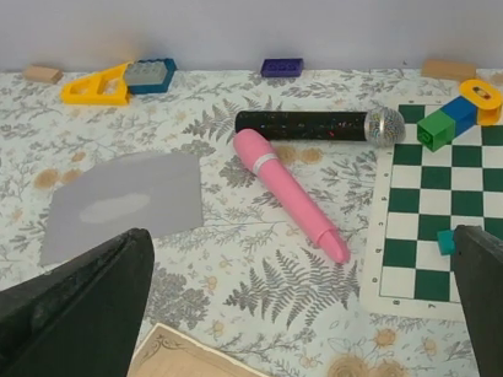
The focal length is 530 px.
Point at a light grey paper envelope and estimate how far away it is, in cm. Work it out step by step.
Position in the image: (138, 192)
Endpoints: (48, 220), (199, 181)
Size in the image = sqrt((199 - 48)**2 + (220 - 181)**2) = 156 px
True size ~ 21.8 cm
Depth = focal length * true size / size in the image = 530 * 21.8 / 156 = 74.1 cm
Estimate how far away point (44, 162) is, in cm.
81.1
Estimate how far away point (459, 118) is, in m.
0.679
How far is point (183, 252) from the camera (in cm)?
66.0
